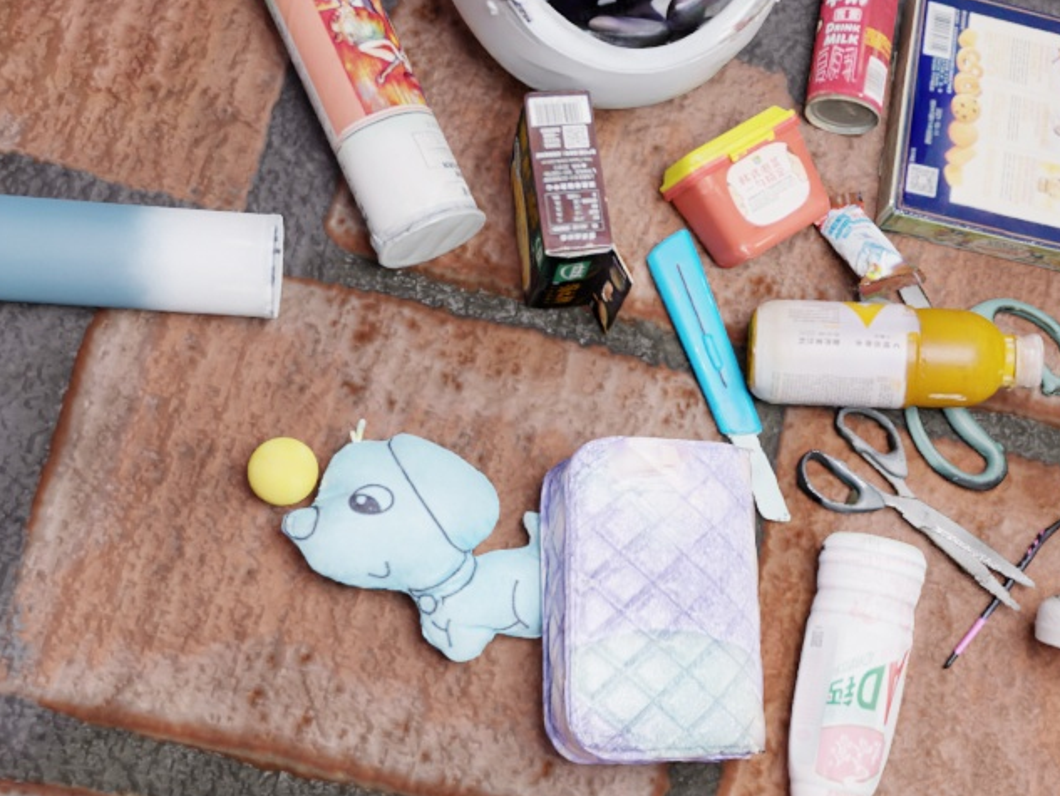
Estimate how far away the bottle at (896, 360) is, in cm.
99.6
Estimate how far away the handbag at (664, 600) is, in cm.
93.0
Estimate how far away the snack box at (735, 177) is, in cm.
101.3
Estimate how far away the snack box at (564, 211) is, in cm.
95.8
